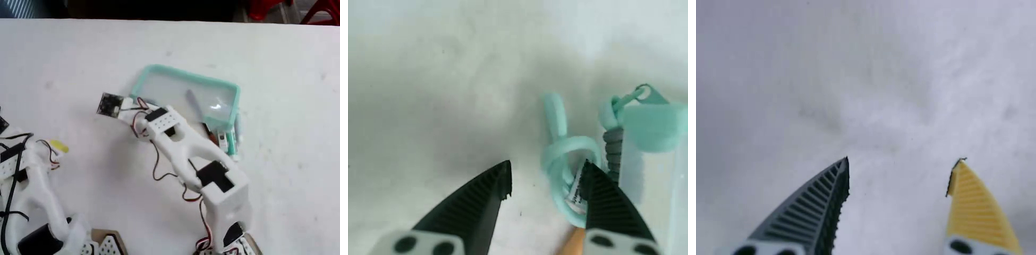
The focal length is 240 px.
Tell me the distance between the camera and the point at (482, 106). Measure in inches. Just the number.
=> 5.5
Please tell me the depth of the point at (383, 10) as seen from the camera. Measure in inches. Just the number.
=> 4.8
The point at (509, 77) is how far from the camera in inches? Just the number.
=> 5.6
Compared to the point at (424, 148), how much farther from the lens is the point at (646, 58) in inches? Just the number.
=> 1.3
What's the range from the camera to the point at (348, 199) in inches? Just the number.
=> 4.9
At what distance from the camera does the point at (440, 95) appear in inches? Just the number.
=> 5.2
